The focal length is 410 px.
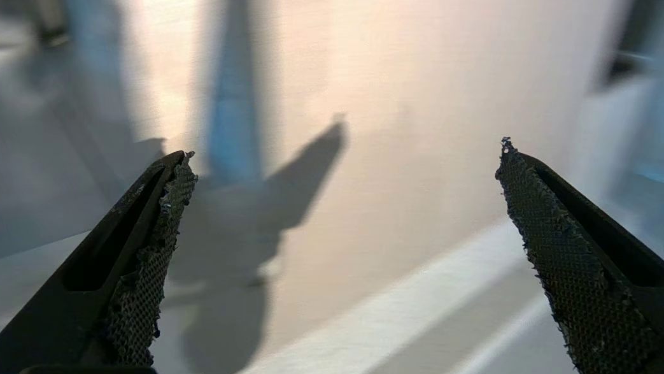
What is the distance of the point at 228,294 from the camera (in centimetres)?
19.6

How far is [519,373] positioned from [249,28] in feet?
1.110

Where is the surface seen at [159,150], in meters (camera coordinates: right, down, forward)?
(-0.065, -0.014, 0.151)

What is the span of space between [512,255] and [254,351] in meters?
0.257

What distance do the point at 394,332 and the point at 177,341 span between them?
165 mm

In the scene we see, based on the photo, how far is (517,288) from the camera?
1.288ft

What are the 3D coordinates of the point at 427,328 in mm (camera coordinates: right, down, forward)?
(74, 111, 328)

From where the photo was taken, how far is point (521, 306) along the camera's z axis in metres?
0.385

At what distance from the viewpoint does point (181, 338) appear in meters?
0.192

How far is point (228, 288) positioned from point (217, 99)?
0.302 ft

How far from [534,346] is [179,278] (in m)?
0.315

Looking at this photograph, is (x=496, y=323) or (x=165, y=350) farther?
(x=496, y=323)

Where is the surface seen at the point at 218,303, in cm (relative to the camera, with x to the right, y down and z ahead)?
(-5.5, 5.6, 19.5)

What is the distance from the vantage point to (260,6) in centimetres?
14.7

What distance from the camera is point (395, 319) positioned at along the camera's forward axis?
29.9cm

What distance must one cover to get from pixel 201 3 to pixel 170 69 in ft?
0.081

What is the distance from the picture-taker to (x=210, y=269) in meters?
0.185

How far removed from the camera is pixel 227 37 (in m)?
0.143

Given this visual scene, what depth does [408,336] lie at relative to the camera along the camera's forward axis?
12.44 inches
